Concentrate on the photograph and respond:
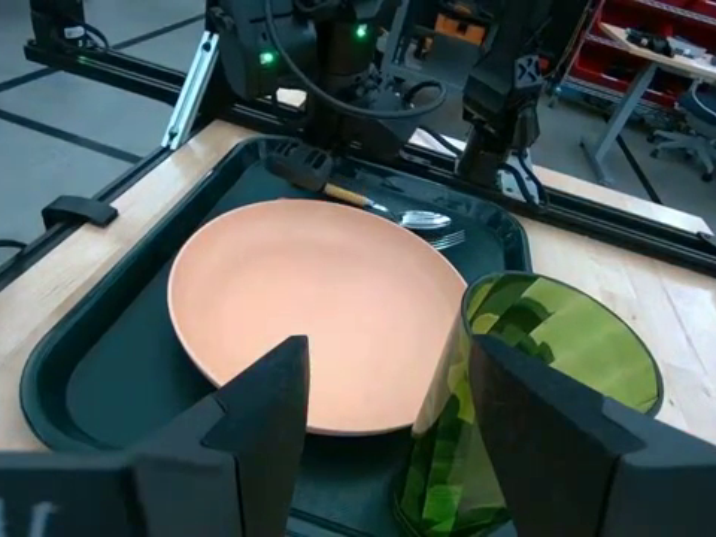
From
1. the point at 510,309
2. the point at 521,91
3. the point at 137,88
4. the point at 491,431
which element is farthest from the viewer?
the point at 137,88

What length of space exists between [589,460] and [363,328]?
1.095 feet

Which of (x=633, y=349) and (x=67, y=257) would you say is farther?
(x=67, y=257)

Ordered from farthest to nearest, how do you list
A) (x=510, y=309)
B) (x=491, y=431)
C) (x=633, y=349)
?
(x=510, y=309) → (x=633, y=349) → (x=491, y=431)

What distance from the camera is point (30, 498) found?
1.38 inches

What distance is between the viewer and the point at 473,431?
0.696 ft

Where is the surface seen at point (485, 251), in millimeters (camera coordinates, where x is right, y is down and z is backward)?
(138, -19, -530)

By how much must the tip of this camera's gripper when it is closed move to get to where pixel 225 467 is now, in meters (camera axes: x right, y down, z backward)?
(-0.021, 0.004, 0.056)

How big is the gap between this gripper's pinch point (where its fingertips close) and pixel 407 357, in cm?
27.6

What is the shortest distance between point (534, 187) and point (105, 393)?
530mm

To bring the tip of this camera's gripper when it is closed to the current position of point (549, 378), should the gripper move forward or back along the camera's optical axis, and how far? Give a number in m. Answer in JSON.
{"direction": "back", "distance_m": 0.027}

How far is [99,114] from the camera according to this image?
2.37 meters

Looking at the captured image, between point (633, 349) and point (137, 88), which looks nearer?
point (633, 349)

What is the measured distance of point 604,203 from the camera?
26.08 inches

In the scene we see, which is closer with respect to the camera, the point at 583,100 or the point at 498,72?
the point at 498,72

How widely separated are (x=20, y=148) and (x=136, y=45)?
1279 mm

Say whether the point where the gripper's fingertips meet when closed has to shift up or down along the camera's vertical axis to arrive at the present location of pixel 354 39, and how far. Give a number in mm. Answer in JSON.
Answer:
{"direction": "up", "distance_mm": 214}

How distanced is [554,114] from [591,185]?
3175mm

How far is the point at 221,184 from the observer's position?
19.29 inches

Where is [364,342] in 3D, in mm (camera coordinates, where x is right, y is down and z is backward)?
(5, 58, -384)

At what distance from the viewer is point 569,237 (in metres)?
0.59

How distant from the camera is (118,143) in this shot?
2202 mm

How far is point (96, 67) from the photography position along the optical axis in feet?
2.07

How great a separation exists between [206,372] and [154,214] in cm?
21.6

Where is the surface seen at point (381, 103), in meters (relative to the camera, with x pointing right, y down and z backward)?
(0.022, -0.157, -0.463)

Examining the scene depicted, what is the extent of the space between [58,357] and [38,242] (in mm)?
145

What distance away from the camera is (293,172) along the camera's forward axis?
518 mm
